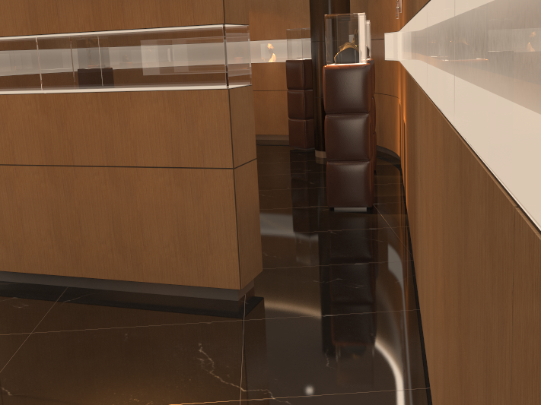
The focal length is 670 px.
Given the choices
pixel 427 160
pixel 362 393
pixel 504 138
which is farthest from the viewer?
pixel 362 393

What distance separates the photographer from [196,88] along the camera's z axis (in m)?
4.35

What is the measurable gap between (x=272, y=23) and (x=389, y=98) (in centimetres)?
328

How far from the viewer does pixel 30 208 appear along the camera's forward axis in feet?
16.5

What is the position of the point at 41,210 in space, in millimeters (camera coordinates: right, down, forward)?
(-1675, 54, 4997)

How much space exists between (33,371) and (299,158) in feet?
23.2

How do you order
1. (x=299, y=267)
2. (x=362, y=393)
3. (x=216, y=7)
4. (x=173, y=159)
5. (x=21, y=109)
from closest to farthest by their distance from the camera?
(x=362, y=393)
(x=216, y=7)
(x=173, y=159)
(x=21, y=109)
(x=299, y=267)

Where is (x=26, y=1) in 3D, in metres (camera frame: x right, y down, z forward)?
(-1.68, -1.39, 4.64)

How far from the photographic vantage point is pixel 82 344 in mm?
4098

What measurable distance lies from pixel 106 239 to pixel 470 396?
369 cm

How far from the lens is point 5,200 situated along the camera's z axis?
16.7 ft

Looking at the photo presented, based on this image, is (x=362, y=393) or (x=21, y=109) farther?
(x=21, y=109)

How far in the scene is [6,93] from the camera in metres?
4.88

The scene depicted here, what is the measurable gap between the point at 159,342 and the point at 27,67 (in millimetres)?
2181

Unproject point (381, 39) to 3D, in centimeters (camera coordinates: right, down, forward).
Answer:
(169, -249, 1013)

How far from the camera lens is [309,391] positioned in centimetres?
339

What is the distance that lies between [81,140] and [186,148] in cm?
81

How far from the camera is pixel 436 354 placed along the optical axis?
106 inches

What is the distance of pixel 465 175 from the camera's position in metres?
1.57

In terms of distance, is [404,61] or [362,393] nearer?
[362,393]

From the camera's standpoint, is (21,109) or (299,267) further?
(299,267)

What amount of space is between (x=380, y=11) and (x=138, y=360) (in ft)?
25.1

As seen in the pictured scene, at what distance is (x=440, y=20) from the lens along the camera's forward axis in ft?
7.38
